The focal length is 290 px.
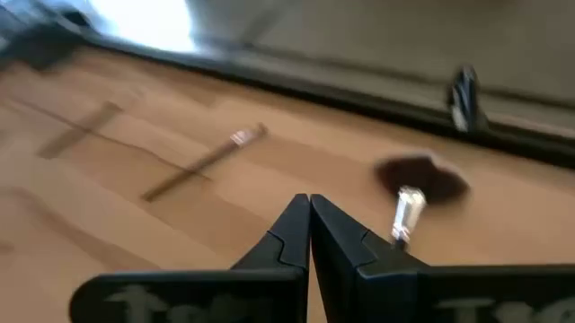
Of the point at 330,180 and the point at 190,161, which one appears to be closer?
the point at 330,180

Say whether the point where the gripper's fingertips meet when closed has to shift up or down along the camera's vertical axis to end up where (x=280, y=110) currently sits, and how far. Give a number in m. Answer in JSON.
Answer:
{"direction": "up", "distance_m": 0.070}

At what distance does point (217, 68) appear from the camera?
36.1cm

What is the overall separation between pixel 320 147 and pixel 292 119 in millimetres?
47

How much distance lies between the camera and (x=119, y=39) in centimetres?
43.2

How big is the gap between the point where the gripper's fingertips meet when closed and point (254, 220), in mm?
144

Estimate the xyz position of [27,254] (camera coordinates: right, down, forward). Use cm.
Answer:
(-23.2, 8.6, 26.0)

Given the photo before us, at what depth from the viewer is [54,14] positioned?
0.493 metres

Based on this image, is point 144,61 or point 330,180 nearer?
point 330,180

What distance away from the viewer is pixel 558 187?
21.8 cm

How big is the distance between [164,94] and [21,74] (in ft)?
0.910

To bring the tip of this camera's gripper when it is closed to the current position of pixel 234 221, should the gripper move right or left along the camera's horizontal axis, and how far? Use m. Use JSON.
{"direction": "left", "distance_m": 0.054}

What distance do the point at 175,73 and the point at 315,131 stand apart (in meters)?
0.217

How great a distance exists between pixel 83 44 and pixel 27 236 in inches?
13.43

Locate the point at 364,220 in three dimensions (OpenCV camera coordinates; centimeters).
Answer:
(6.1, 4.8, 22.9)

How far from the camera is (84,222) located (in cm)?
27.1

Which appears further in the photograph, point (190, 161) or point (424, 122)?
point (190, 161)

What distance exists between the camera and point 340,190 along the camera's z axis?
24.7 cm

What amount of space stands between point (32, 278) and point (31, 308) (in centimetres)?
2.6

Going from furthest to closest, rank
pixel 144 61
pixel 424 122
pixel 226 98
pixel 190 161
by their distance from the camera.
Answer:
pixel 144 61
pixel 226 98
pixel 190 161
pixel 424 122

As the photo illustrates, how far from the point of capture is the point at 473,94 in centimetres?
24.7

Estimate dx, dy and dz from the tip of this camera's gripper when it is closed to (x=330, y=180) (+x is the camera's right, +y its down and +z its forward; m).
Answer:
(0.028, 0.000, 0.145)

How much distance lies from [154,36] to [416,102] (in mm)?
388

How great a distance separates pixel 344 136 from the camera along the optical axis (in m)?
0.279

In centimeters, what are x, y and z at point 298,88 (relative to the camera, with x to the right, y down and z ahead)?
(1.4, -7.6, 31.5)

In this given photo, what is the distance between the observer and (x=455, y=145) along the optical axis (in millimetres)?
252

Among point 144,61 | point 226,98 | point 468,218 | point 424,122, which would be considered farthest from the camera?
point 144,61
